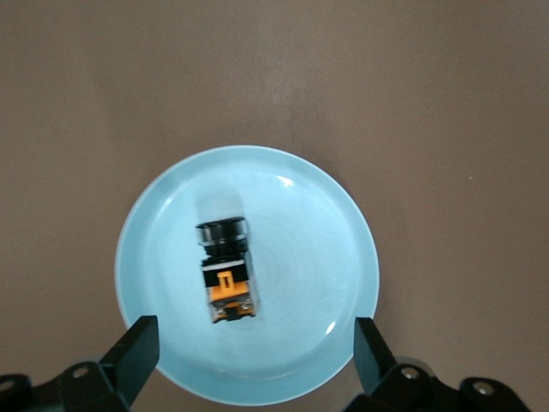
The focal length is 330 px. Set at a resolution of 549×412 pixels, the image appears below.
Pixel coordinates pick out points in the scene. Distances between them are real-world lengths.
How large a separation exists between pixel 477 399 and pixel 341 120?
19.0cm

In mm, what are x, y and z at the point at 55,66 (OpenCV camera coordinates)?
(-167, -108, 249)

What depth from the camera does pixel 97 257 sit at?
0.257m

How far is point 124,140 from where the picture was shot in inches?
9.84

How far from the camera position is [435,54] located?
0.234 metres

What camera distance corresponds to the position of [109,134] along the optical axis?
250mm

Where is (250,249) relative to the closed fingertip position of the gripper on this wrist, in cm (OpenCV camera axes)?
(-1.0, -3.3, 8.2)

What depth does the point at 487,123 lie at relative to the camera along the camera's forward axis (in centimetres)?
23.6

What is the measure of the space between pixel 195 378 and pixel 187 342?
0.026m

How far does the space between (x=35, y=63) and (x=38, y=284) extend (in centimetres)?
17.1

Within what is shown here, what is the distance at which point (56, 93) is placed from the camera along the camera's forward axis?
9.84 inches

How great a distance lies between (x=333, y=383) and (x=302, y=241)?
11.4 cm

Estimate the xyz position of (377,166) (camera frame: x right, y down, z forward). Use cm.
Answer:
(7.3, -3.1, 24.2)

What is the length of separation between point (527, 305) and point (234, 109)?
25.9 centimetres

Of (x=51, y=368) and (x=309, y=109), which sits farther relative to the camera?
(x=51, y=368)

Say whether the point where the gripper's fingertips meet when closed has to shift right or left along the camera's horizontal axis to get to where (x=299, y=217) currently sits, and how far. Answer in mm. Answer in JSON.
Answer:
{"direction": "right", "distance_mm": 27}

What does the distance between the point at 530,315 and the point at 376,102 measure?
194mm

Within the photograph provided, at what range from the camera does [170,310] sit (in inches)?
9.95

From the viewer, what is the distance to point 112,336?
0.857 ft

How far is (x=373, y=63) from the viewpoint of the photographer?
0.237 m

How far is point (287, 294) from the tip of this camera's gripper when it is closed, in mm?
84

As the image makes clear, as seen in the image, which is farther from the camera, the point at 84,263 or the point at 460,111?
the point at 84,263

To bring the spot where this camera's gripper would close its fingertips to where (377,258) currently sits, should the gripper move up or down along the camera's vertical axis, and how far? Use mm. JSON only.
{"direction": "up", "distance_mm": 28}

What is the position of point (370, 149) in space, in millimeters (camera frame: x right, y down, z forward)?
(68, -43, 241)
